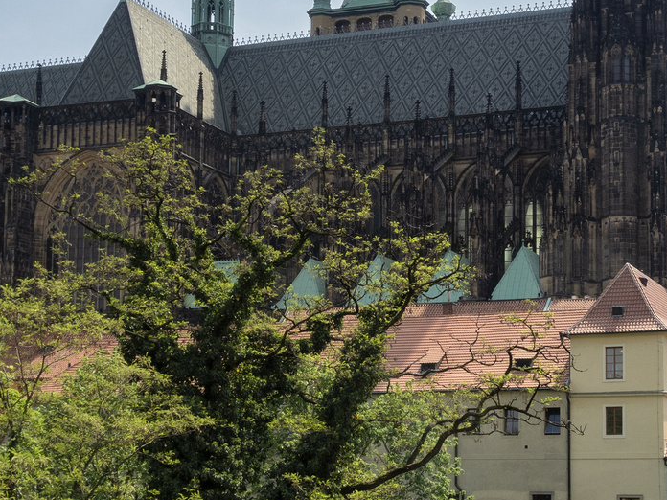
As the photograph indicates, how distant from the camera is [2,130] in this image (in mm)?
77452

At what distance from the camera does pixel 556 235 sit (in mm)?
66013

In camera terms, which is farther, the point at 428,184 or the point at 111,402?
the point at 428,184

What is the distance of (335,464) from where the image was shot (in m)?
27.0

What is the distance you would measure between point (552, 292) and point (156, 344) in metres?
39.2

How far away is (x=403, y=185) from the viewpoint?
74.7 m

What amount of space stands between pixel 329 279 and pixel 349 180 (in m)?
4.86

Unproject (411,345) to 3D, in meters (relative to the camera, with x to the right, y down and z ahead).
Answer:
(2.61, 3.17, 51.63)

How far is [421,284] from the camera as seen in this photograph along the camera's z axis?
26866 mm

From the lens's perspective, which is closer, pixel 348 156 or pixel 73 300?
pixel 73 300

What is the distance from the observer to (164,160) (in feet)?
89.3

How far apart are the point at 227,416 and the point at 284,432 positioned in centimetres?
114

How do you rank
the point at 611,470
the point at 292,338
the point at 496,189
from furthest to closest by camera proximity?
1. the point at 496,189
2. the point at 611,470
3. the point at 292,338

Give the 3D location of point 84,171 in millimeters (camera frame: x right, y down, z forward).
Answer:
(-12175, -3845, 76120)

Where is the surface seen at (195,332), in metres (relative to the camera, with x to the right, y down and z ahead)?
(-2.44, 1.47, 27.64)

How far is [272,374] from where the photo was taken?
27.8 m

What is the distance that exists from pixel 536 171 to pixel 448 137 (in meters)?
4.89

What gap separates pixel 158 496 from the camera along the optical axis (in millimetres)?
26548

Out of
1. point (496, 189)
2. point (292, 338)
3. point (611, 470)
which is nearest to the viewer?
point (292, 338)

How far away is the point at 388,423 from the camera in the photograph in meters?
29.8

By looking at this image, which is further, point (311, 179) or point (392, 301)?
point (311, 179)

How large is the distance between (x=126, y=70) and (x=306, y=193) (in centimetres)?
5422

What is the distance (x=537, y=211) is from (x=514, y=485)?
2931cm
